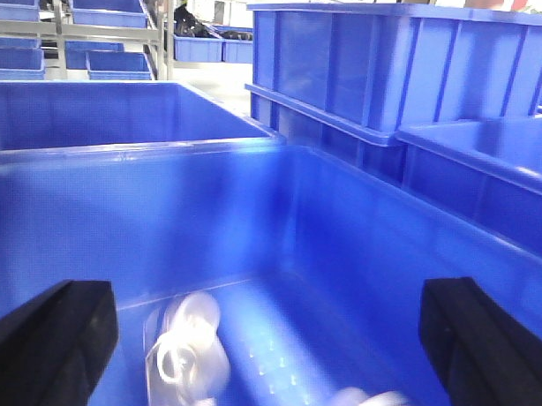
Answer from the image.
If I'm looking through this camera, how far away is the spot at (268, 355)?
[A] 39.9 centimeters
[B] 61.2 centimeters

[A] 39.9 centimeters

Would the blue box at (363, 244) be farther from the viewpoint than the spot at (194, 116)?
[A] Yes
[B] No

[B] No

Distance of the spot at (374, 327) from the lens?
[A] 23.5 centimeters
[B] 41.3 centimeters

[B] 41.3 centimeters

